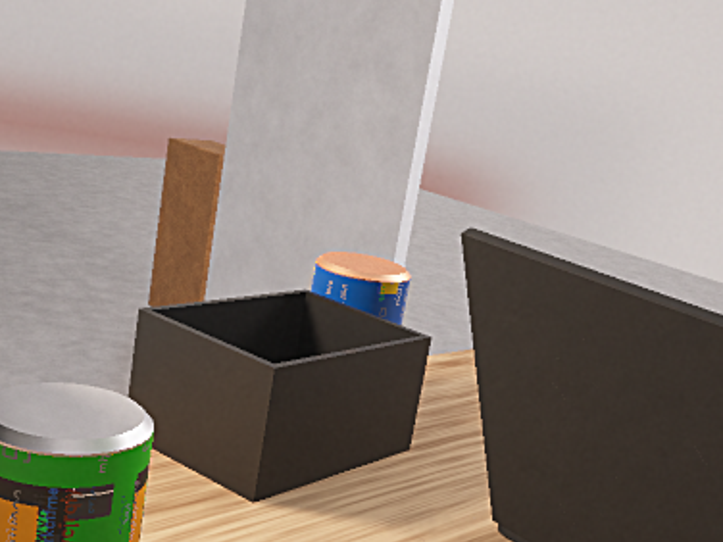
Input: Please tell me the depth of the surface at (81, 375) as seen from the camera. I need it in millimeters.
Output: About 2534mm.
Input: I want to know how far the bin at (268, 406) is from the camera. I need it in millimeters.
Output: About 624mm.
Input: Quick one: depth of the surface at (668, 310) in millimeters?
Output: About 465mm.
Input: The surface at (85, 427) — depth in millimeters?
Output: About 402mm.
